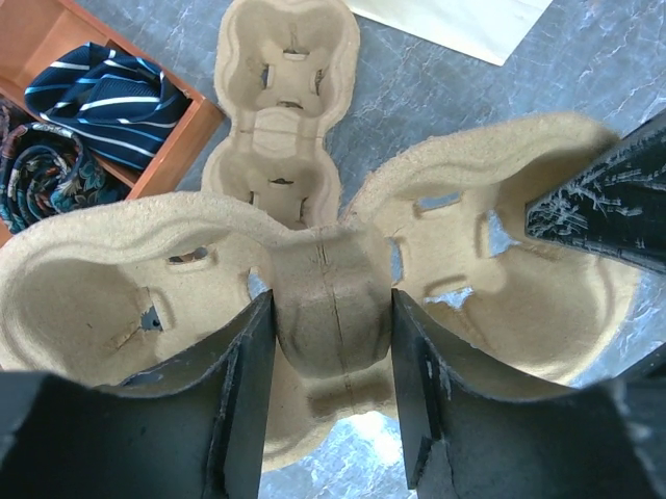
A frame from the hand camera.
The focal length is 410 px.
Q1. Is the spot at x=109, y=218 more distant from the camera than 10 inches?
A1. No.

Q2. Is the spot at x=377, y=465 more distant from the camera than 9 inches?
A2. Yes.

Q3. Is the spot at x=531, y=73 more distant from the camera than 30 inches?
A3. No.

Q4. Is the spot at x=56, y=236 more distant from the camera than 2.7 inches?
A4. Yes.

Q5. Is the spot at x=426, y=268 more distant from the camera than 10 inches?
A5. No.

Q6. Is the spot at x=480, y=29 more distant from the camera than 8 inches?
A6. Yes.

